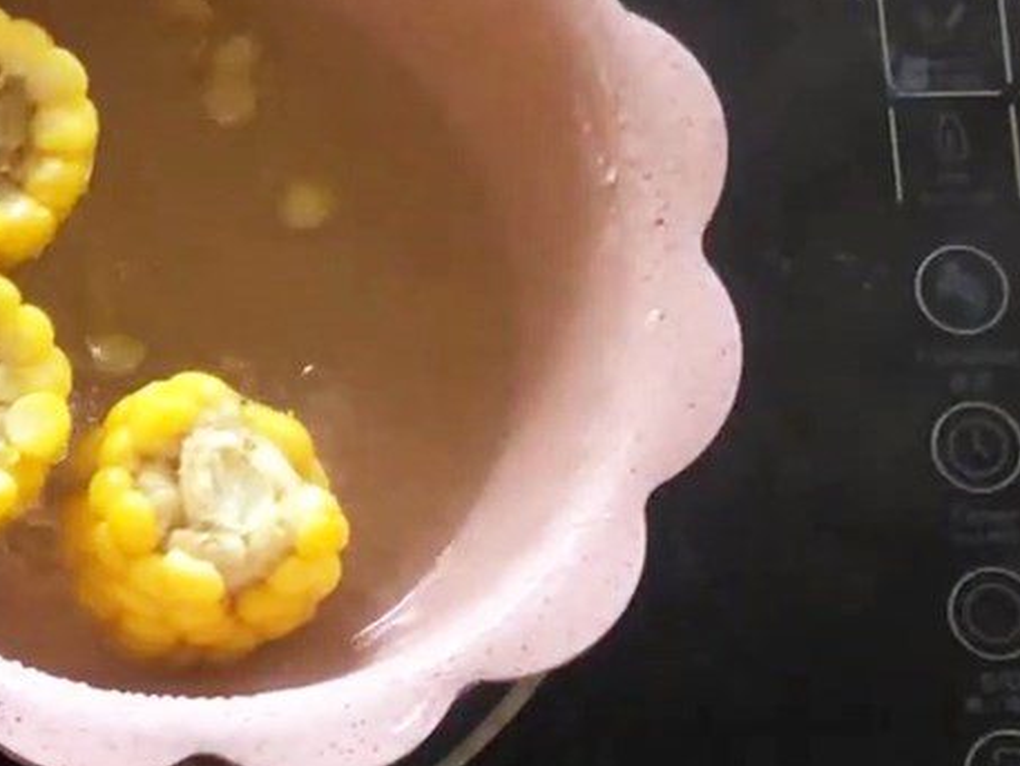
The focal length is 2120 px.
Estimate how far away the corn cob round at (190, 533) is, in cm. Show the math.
Edge pixels: (204, 372), (204, 661)
True size ≈ 6.6 cm
Apparent size = 661 − 372 = 289 px
Depth = focal length × true size / apparent size = 2120 × 6.6 / 289 = 48.4 cm
